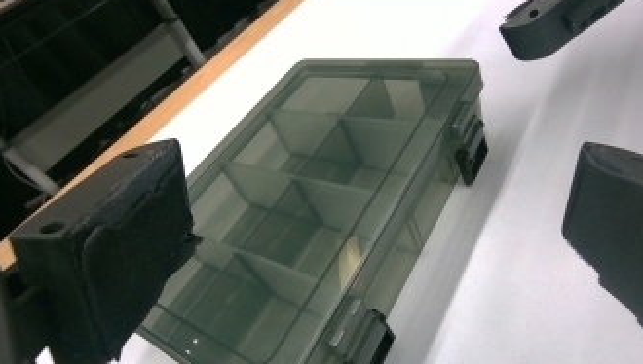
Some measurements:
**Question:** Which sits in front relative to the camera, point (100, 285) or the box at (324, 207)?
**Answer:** point (100, 285)

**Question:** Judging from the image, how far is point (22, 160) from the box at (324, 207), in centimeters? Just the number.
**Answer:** 156.1

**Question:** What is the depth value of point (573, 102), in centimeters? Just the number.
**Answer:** 23.9

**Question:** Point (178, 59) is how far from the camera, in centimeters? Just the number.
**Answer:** 184.4

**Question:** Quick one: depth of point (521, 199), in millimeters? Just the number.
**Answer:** 208

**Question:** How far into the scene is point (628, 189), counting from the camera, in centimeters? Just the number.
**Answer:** 7.3

